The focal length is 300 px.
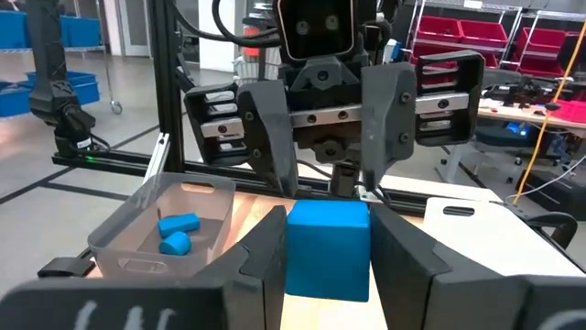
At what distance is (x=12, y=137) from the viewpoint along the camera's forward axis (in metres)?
2.82

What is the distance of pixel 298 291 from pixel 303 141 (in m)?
0.11

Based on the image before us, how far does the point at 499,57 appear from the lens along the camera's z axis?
3.55 metres

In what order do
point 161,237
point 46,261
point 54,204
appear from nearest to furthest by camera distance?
point 161,237 < point 46,261 < point 54,204

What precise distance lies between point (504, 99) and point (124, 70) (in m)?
5.45

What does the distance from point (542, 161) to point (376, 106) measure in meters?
3.87

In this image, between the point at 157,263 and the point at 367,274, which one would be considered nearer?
the point at 367,274

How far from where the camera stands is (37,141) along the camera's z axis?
2790 millimetres

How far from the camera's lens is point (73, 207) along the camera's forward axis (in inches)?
74.84

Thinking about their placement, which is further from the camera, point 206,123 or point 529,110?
point 529,110

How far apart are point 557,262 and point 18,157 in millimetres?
3380

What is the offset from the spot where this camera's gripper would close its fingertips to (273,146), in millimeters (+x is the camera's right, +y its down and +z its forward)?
(-21, -29, 40)

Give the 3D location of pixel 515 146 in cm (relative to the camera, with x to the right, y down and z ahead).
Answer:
(200.6, -18.2, 267.1)

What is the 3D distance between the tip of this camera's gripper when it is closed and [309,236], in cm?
0.9

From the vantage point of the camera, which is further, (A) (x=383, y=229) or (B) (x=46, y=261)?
(B) (x=46, y=261)

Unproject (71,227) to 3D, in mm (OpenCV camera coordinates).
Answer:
(-1307, 361, 1722)

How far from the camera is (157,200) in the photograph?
1.628 feet

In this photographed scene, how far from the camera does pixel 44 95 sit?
562 mm

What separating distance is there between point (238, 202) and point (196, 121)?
1.326 feet

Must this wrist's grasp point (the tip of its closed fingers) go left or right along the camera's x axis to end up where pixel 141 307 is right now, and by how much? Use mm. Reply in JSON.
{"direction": "left", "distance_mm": 29}

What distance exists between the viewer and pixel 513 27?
3457 mm

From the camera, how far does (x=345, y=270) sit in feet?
0.34

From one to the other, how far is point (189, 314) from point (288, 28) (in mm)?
180

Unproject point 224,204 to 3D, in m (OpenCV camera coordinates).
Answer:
(-0.119, 0.066, 0.504)

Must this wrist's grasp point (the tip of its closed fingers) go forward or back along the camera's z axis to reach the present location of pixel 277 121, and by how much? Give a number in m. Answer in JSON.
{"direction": "forward", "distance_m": 0.052}

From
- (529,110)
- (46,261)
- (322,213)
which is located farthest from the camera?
(529,110)

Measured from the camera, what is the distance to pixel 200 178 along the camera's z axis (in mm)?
503
